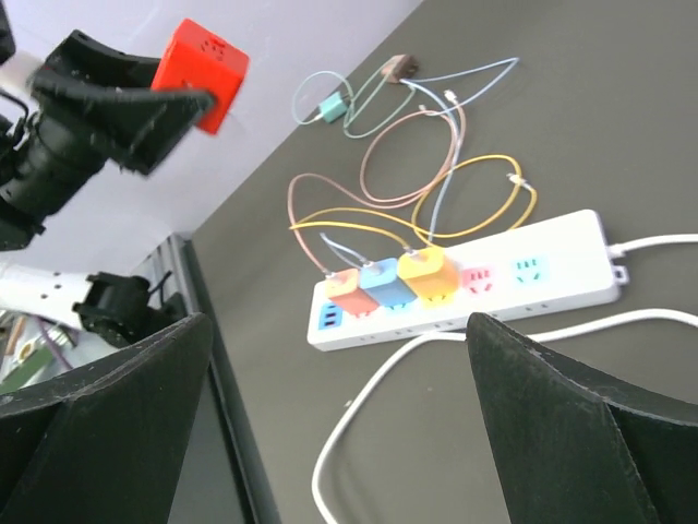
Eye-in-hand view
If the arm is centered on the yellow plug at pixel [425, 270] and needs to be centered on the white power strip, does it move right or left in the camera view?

right

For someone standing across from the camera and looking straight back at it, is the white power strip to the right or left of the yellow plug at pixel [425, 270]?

left

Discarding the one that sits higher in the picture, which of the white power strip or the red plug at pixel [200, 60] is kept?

the white power strip

